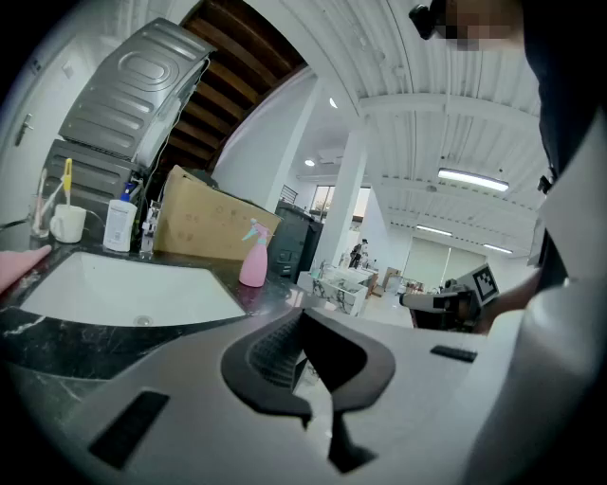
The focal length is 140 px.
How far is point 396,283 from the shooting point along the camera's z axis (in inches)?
197.16

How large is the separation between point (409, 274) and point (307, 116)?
6105 millimetres

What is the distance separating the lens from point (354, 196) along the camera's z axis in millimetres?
1583

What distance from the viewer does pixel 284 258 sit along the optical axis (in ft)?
4.488

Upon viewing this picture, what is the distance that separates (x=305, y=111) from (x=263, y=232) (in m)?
1.227

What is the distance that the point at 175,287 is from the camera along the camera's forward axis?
0.283 meters

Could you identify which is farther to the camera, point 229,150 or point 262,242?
point 229,150

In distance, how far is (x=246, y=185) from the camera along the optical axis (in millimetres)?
1201

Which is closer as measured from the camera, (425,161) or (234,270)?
(234,270)

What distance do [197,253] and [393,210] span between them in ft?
17.310

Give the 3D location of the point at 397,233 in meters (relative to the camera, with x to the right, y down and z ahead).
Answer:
(3.651, -0.277, 4.946)

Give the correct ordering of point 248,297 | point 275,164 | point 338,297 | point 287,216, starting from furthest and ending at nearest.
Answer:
1. point 287,216
2. point 275,164
3. point 338,297
4. point 248,297

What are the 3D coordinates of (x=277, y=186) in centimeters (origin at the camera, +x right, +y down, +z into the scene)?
(-18.8, -39.9, 99.7)

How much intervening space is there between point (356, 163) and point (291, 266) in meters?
1.441

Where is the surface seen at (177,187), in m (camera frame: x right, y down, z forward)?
(-0.454, -0.195, 0.403)

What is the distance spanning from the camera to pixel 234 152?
1633 mm

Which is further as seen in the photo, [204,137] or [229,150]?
[229,150]

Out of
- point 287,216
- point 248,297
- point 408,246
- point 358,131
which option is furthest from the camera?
point 408,246

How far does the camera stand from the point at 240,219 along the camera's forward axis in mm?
612

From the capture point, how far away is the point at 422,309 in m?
0.187

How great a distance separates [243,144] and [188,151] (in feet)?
2.710

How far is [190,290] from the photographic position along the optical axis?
0.993 ft

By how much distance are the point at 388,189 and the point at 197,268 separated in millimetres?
3984
